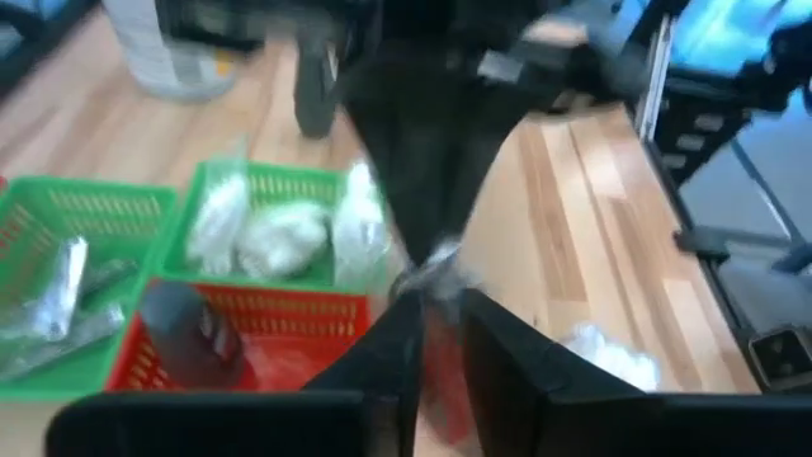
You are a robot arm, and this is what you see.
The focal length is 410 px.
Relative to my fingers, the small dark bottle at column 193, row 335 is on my left.
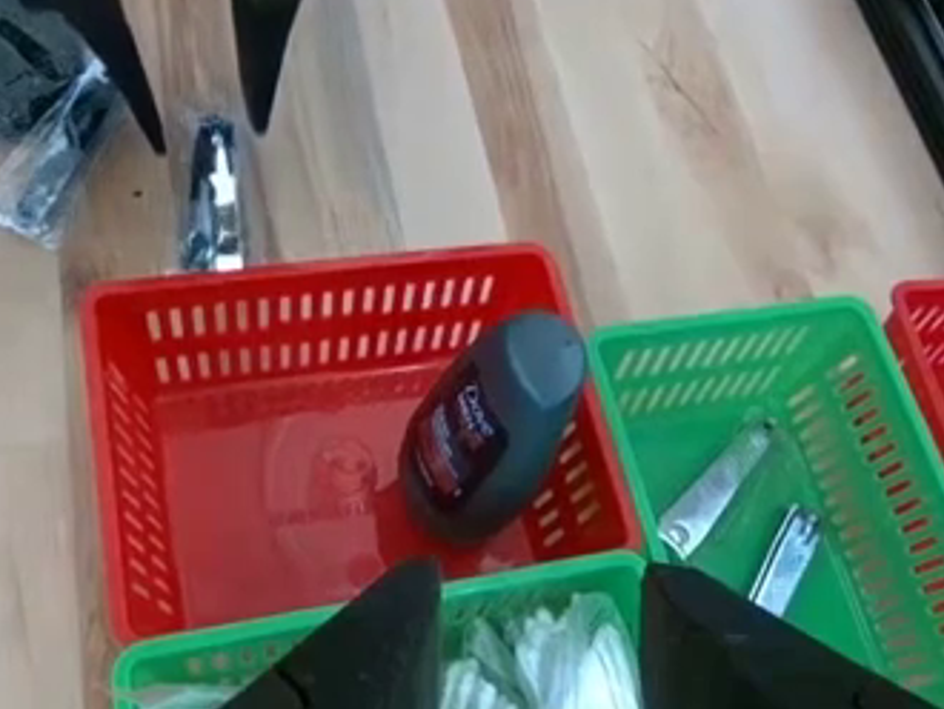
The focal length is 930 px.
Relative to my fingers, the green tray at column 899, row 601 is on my right.
